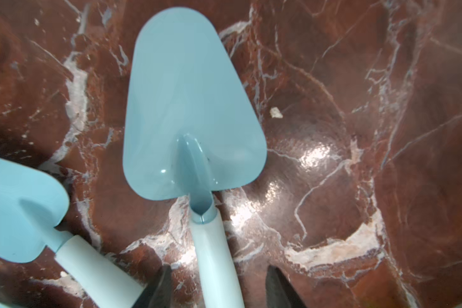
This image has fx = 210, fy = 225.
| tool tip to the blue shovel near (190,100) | 0.08 metres |
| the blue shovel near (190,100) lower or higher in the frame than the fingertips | higher |
